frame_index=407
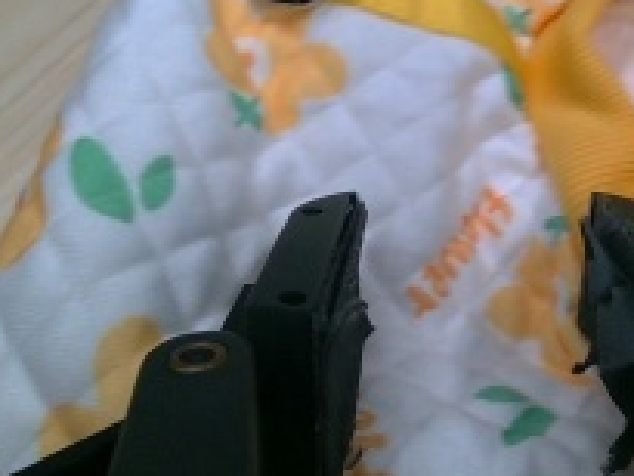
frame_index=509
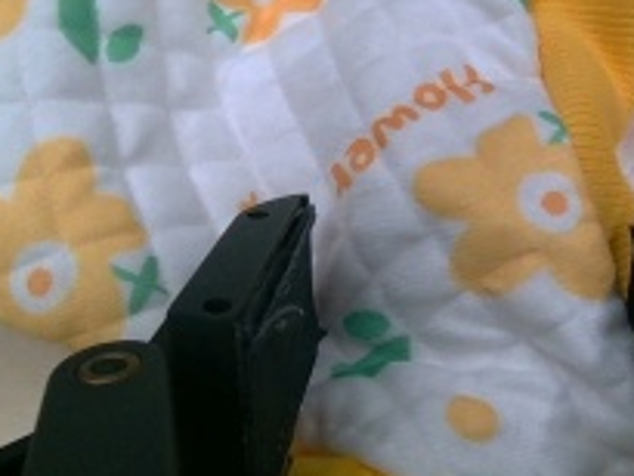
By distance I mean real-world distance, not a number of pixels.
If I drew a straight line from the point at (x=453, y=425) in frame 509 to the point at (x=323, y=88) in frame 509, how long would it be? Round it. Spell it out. six centimetres
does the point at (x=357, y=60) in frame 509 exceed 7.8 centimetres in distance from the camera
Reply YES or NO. YES
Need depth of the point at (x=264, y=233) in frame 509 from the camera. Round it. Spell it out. nine centimetres
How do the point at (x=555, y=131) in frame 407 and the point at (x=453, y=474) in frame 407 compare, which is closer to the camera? the point at (x=453, y=474) in frame 407
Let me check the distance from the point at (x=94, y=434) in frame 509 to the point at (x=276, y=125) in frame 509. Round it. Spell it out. six centimetres
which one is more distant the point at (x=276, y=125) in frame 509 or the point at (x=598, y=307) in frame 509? the point at (x=276, y=125) in frame 509
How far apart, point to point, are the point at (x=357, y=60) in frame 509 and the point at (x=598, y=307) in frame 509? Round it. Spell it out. five centimetres
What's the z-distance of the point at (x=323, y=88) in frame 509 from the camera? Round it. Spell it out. eleven centimetres
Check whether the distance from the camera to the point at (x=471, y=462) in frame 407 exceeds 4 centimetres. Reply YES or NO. YES
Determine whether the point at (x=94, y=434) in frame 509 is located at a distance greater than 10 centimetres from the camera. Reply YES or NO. NO
